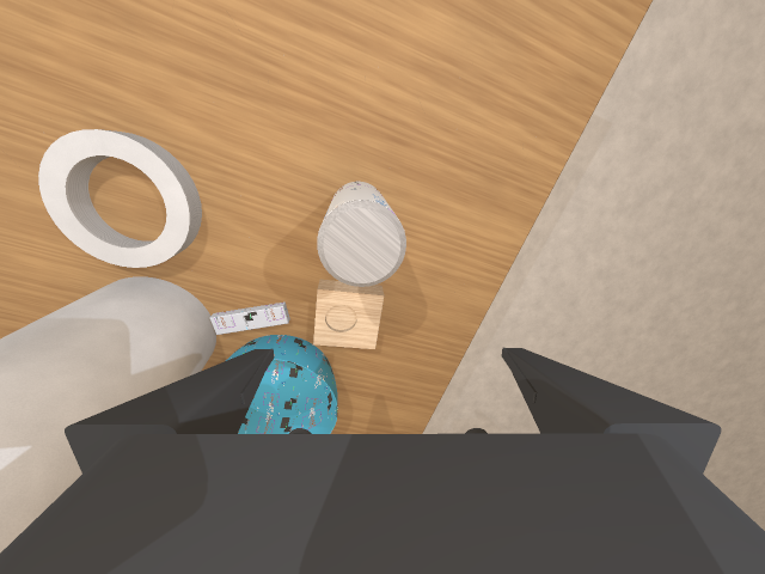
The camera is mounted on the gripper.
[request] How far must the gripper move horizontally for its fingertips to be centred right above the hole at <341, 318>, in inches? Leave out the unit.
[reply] 3.6
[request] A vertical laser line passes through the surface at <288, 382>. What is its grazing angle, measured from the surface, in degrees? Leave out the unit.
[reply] 90
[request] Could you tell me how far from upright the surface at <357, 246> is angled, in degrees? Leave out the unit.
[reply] 90
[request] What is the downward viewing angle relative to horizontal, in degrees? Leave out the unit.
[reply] 66
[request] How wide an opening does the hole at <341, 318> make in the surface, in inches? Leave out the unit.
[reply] 1.3
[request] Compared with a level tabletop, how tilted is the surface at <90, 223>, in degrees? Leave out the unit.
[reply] 89
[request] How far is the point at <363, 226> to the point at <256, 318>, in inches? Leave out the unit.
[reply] 8.2
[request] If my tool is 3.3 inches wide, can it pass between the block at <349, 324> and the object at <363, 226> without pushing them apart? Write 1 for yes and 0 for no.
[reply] 0
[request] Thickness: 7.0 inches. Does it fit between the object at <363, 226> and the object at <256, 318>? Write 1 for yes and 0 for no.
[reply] 0
